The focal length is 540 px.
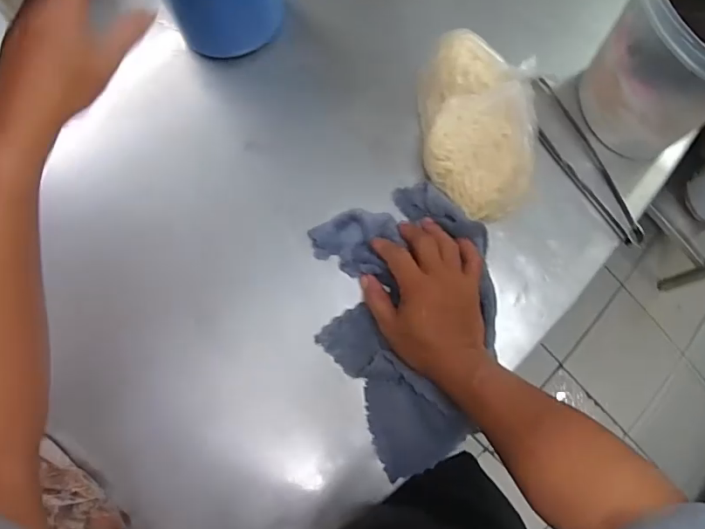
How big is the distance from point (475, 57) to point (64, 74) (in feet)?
1.291

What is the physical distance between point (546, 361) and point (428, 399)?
1.014 m

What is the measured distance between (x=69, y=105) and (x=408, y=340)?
349mm

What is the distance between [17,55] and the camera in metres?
0.261

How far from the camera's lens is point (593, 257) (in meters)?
0.557

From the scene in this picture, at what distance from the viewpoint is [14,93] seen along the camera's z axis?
0.851 feet

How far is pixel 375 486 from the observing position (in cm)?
50.3

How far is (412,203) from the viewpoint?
22.02 inches

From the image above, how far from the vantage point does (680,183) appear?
1.256m

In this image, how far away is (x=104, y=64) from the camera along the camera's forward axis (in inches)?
11.41

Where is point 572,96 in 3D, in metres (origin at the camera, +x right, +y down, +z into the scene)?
(0.267, -0.198, 0.586)

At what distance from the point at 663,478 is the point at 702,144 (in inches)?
47.62

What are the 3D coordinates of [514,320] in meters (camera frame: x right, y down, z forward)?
(0.170, 0.059, 0.545)

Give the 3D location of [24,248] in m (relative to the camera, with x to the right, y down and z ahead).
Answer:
(-0.200, -0.007, 0.284)

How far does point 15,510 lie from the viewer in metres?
0.257

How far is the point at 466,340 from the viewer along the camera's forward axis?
0.498m
